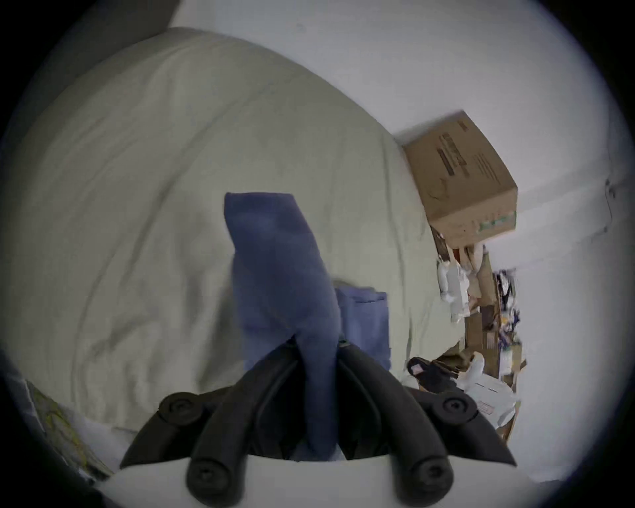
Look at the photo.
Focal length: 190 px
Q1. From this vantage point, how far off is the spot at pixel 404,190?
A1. About 27.8 inches.

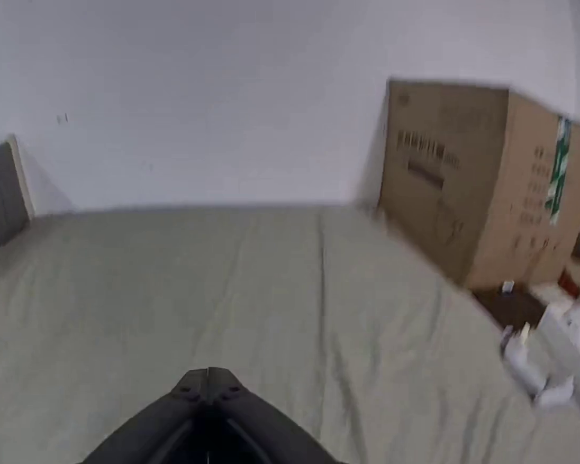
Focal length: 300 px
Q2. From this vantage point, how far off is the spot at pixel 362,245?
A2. About 34.8 inches.

